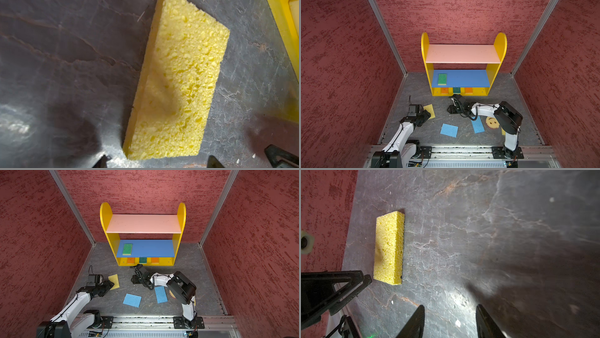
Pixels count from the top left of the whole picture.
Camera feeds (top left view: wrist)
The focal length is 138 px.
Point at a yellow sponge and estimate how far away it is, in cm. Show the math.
Pixel: (177, 78)
Endpoints: (160, 157), (195, 6)
Apparent size = √((195 − 160)² + (157 − 6)²) = 155 px
True size ≈ 11.8 cm
Distance from the camera = focal length × true size / apparent size = 138 × 11.8 / 155 = 10.5 cm
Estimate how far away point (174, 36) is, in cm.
10.3
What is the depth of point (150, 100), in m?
0.102
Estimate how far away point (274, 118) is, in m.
0.252
